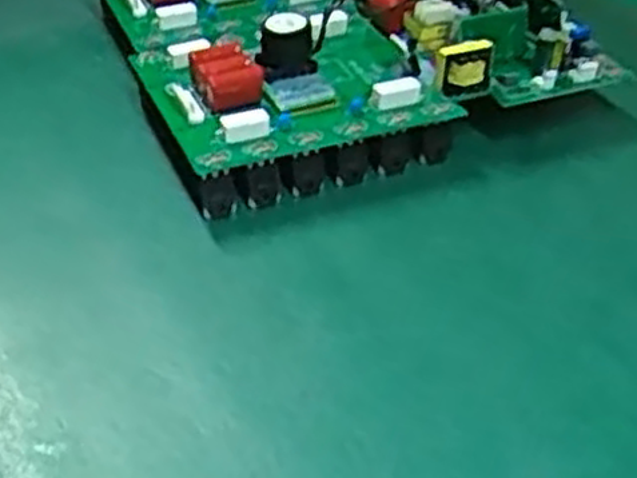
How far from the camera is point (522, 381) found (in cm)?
36.7

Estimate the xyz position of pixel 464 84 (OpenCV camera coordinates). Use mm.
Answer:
(69, -75, 481)

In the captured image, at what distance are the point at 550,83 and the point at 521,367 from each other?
0.581ft

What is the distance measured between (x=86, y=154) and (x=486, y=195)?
0.200 meters

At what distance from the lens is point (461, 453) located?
341mm

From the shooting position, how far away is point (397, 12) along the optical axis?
515 millimetres

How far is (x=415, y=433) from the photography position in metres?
0.346

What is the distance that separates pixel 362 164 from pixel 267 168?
0.049 meters

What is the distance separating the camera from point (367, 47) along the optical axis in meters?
0.521

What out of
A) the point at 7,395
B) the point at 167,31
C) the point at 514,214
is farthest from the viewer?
the point at 167,31

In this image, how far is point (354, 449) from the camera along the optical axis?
33.9 cm

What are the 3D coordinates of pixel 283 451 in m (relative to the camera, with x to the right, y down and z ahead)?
(-0.013, 0.077, 0.339)

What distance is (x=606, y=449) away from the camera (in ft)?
1.129

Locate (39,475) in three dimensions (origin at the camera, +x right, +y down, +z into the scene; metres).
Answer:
(-0.100, 0.085, 0.323)

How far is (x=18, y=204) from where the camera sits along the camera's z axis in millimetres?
446

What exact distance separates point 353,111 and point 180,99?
0.278ft

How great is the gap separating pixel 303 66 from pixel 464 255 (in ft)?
0.411

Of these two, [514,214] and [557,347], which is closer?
[557,347]

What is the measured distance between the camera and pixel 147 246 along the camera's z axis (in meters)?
0.423

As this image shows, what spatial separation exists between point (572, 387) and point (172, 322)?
157mm

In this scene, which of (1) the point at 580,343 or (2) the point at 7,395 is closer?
(2) the point at 7,395

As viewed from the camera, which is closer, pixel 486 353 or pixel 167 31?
pixel 486 353

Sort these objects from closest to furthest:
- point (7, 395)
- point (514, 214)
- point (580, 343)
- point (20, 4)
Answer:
point (7, 395) < point (580, 343) < point (514, 214) < point (20, 4)
